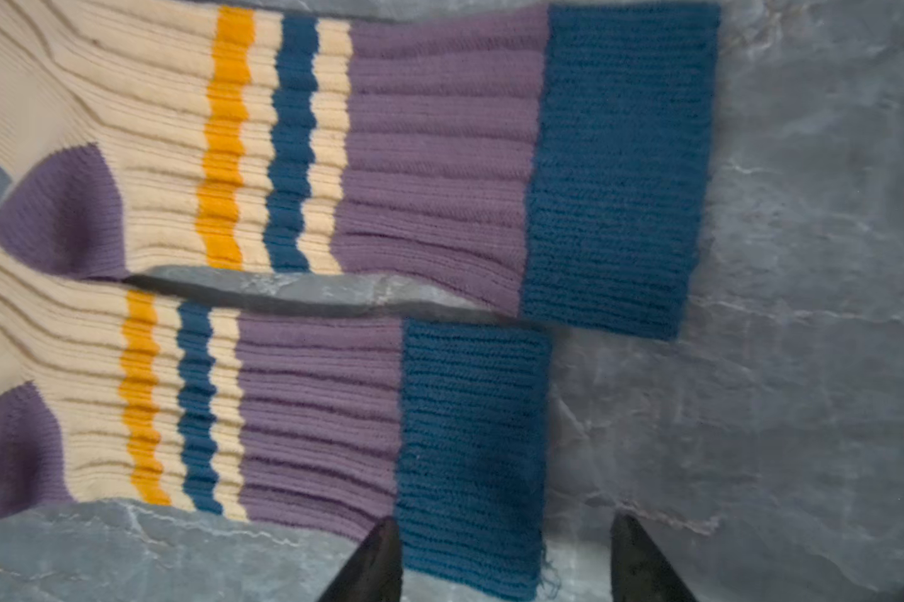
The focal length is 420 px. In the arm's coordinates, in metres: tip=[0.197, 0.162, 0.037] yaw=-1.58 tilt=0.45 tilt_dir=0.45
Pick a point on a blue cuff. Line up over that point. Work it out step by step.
Blue cuff: pixel (470, 459)
Going straight down, the gripper lands at: (522, 492)
Gap right in the image ~ -0.015 m
Gap up in the image ~ 0.007 m
Image right, in the arm's axes = (cos(yaw), sin(yaw)) = (cos(-1.58), sin(-1.58)) = (-0.009, -1.000)
Image up, in the arm's axes = (-sin(yaw), cos(yaw)) = (1.000, -0.009)
Move = gap right * image right + gap up * image up = -0.015 * (-0.009, -1.000) + 0.007 * (1.000, -0.009) = (0.007, 0.015) m
Target = tip + move = (0.197, 0.162) + (0.007, 0.015) = (0.204, 0.177) m
Distance to move = sqrt(0.007**2 + 0.015**2) = 0.017 m
Lined up before moving (within 0.02 m)? 0.017 < 0.02, so yes
